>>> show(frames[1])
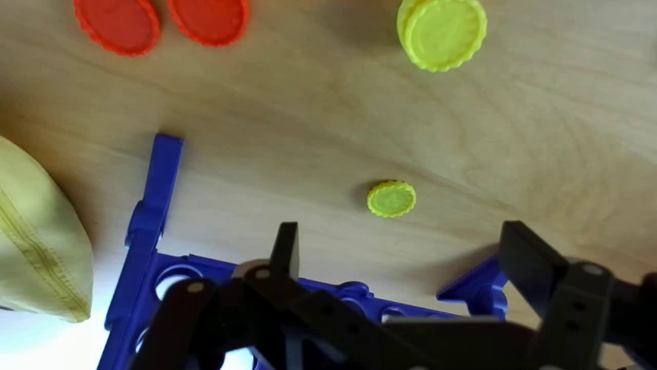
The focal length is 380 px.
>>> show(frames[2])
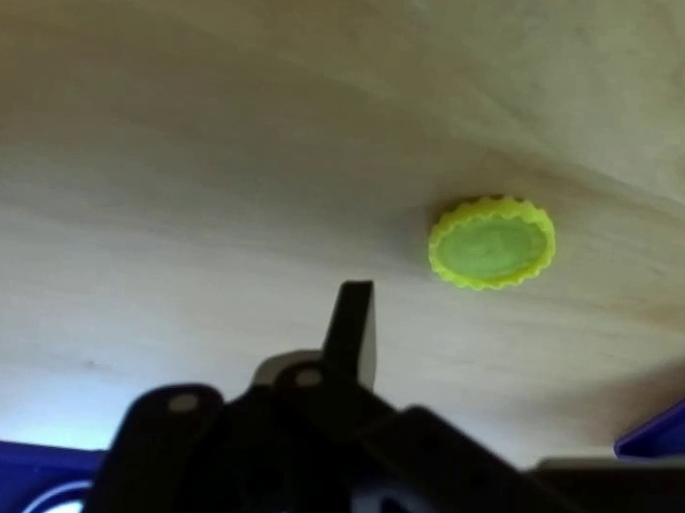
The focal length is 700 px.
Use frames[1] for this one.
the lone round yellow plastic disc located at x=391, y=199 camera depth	0.25 m.
